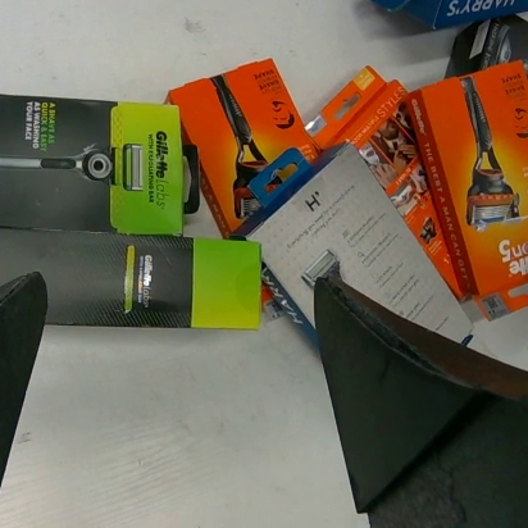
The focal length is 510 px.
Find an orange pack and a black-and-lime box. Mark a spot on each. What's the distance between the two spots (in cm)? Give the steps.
Orange pack: at (485, 153), depth ≈ 40.5 cm
Black-and-lime box: at (108, 278), depth ≈ 29.0 cm
Offset in the image plane ≈ 29.8 cm
Depth offset = 40.5 - 29.0 = 11.5 cm
Straight-line distance = √(offset in the image plane² + depth offset²) = √(29.8² + 11.5²) = 31.9 cm
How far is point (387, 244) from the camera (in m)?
0.381
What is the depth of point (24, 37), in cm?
40.7
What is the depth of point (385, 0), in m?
0.450
